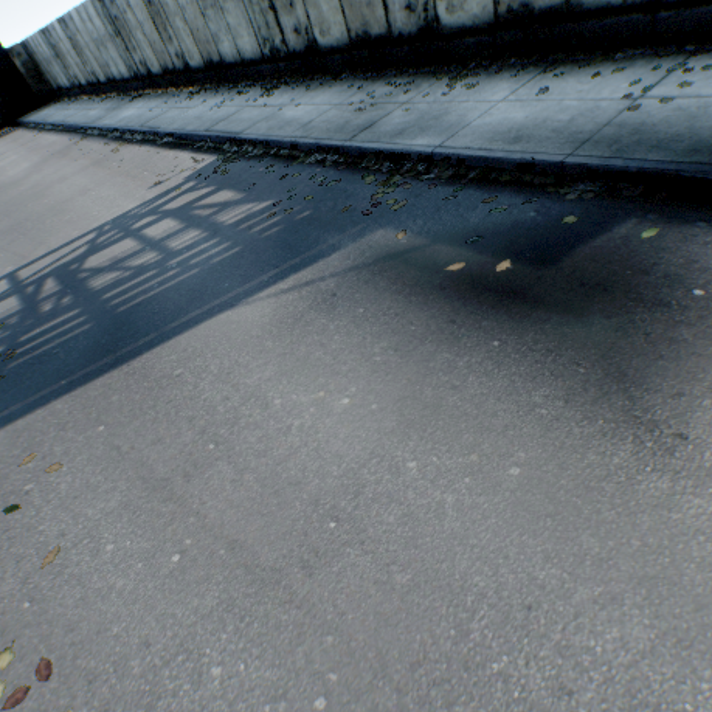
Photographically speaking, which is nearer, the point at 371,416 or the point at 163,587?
the point at 163,587

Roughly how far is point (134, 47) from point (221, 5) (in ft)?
25.6

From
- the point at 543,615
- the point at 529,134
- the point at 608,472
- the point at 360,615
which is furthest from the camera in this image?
the point at 529,134

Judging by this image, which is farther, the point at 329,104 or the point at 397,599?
the point at 329,104

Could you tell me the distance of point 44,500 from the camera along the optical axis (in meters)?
4.22

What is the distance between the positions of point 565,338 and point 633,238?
1.38 m

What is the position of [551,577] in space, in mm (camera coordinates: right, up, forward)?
(1018, -1166, 2629)

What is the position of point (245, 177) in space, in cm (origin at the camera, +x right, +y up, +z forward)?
(-202, 322, 900)

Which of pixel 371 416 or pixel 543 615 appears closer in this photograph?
pixel 543 615

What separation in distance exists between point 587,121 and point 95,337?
6.49 m

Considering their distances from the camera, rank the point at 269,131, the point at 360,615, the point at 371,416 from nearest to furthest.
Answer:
the point at 360,615 < the point at 371,416 < the point at 269,131

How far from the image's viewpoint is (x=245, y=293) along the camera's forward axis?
5847mm

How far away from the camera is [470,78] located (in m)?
8.45

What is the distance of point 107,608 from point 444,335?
324 centimetres

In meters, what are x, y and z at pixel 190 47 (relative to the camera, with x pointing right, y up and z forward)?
(-5.30, 9.77, 15.75)

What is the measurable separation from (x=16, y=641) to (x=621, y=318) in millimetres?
4899

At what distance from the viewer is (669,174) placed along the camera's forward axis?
477 centimetres

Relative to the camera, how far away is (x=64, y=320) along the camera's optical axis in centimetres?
689

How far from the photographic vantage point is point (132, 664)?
290cm

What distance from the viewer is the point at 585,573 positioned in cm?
260

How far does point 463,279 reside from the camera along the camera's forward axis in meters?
4.77

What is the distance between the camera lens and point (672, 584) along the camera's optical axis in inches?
96.9

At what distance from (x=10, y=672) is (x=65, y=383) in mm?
3239
